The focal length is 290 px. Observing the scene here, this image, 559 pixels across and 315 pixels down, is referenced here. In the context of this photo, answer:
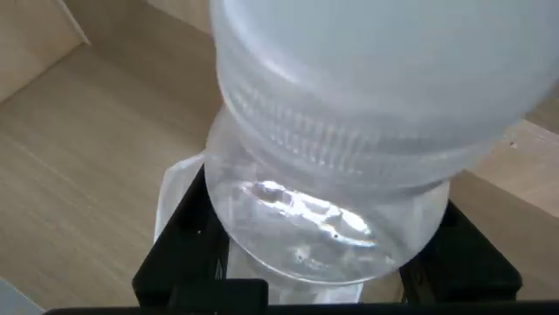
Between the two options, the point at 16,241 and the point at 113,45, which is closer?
the point at 16,241

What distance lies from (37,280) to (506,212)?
65.1 centimetres

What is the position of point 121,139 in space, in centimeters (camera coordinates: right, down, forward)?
(-24.0, -2.6, 43.7)

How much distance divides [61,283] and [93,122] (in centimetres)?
23.2

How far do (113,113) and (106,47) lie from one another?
5.73 inches

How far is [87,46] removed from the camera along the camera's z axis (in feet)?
1.665

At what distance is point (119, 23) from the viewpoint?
53.0cm

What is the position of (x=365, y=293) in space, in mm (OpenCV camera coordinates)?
(111, 174, 362)

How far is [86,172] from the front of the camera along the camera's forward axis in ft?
1.344

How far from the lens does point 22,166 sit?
40.5 centimetres

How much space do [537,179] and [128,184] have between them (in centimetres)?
55.2

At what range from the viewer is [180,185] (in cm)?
34.4

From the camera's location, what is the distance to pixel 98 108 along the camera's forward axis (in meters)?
0.457

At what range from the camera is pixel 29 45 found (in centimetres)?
43.8

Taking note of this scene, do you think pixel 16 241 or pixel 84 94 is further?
pixel 84 94

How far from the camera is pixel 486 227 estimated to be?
1.405 ft

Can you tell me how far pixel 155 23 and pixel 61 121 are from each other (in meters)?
0.249

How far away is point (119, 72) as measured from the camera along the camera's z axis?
491mm

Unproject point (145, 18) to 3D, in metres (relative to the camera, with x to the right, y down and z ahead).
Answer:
(-0.257, -0.266, 0.551)

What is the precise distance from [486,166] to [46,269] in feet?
1.947
